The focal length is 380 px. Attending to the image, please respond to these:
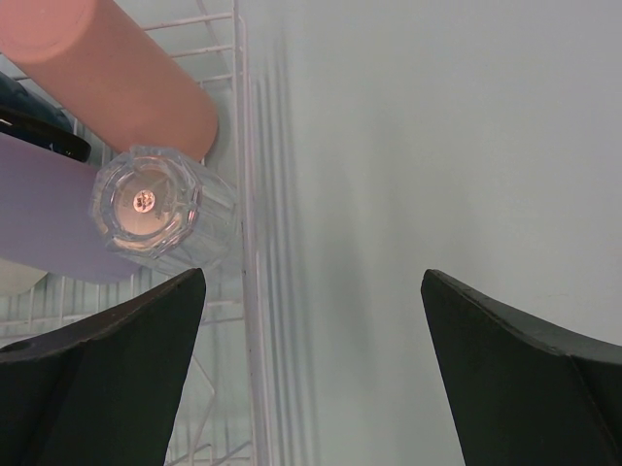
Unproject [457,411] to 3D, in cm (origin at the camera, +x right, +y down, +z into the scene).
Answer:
(4.3, 5.4, 11.5)

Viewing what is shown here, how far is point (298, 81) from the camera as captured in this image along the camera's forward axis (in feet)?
1.089

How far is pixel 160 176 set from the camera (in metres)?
0.206

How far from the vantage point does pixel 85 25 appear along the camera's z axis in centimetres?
18.7

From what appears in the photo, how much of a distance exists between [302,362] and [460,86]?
25.7 centimetres

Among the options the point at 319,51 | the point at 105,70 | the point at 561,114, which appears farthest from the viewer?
the point at 319,51

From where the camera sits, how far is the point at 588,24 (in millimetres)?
311

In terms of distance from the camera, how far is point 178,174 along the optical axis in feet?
0.669

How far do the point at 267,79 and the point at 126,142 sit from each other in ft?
0.454

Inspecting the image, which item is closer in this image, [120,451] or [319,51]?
[120,451]

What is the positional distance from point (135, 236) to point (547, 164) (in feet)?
0.976

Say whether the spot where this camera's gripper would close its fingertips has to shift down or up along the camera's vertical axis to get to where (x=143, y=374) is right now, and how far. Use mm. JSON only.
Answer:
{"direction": "down", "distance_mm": 20}

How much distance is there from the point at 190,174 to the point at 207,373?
16.9cm

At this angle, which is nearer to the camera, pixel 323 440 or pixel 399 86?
pixel 323 440

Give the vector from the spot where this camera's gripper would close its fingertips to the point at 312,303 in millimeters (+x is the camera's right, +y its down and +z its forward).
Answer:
(-1, 36, 146)

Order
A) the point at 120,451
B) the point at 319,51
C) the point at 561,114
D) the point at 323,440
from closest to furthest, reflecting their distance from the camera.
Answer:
the point at 120,451 → the point at 323,440 → the point at 561,114 → the point at 319,51

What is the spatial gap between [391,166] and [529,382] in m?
0.248

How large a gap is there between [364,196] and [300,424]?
181 mm

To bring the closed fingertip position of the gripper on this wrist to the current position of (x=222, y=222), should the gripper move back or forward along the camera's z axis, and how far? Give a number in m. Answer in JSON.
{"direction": "forward", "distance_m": 0.084}

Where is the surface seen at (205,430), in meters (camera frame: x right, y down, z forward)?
(-0.084, 0.149, 0.288)

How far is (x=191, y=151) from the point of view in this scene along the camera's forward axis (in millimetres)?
292

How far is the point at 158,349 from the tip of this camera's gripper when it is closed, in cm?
6.2

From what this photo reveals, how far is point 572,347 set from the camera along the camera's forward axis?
0.245ft

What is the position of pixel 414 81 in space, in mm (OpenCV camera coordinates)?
(84, -131, 319)

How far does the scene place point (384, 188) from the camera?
1.002ft

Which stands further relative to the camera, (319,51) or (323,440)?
(319,51)

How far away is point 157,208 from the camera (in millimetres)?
203
